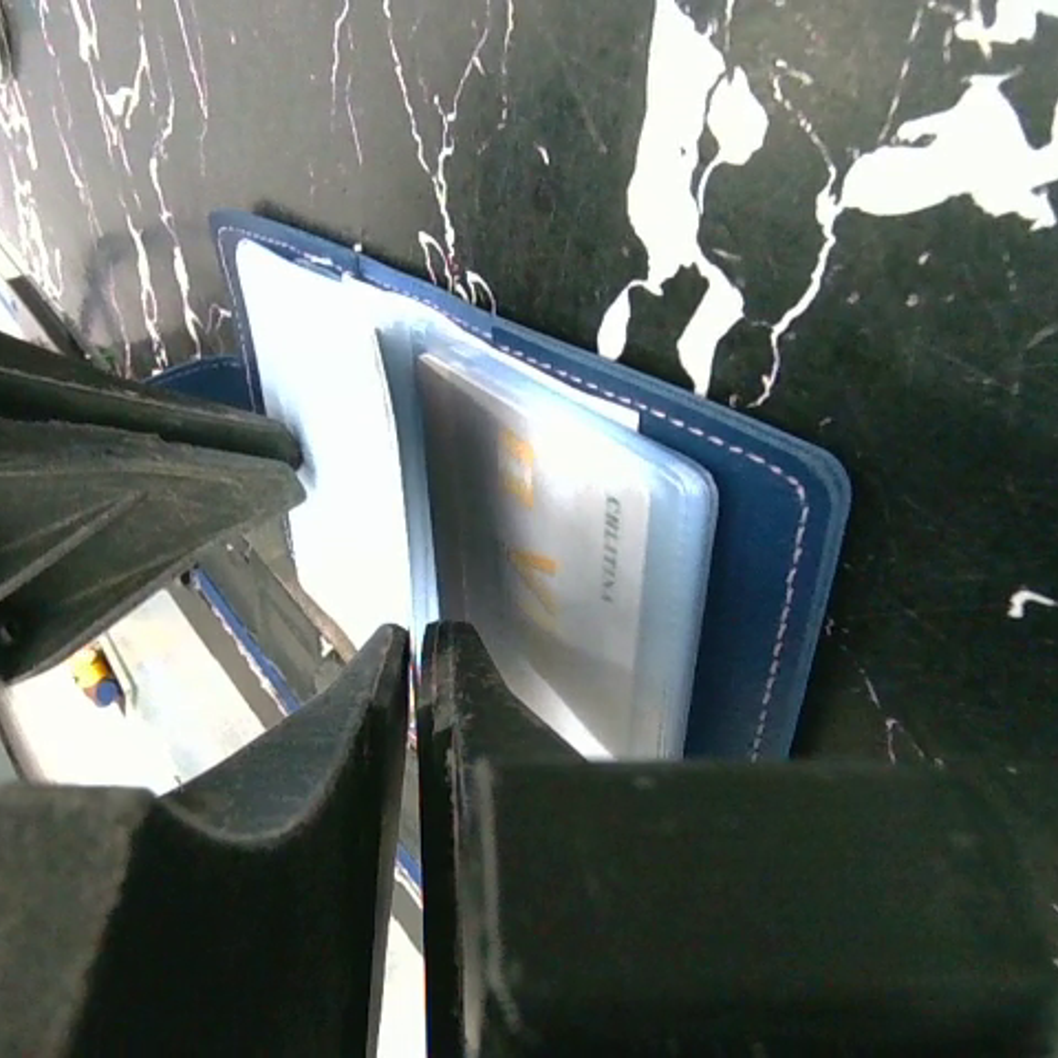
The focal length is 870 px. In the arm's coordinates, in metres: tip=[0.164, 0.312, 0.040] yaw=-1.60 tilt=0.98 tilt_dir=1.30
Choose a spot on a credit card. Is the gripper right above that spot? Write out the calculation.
Credit card: pixel (574, 552)
Going straight down, the gripper lands at: (489, 599)
Offset right in the picture ≈ 0.020 m
Offset up in the picture ≈ 0.026 m
Picture right, in the arm's axes = (cos(yaw), sin(yaw)) = (cos(-1.60), sin(-1.60)) = (-0.029, -1.000)
Picture up, in the arm's axes = (-sin(yaw), cos(yaw)) = (1.000, -0.029)
Move = offset right × picture right + offset up × picture up = 0.020 × (-0.029, -1.000) + 0.026 × (1.000, -0.029) = (0.025, -0.021) m
Goal = tip + move = (0.164, 0.312) + (0.025, -0.021) = (0.189, 0.291) m
Length of the move = √(0.025² + (-0.021)²) = 0.033 m
Lined up (within 0.02 m)? 0.033 ≥ 0.02, so no
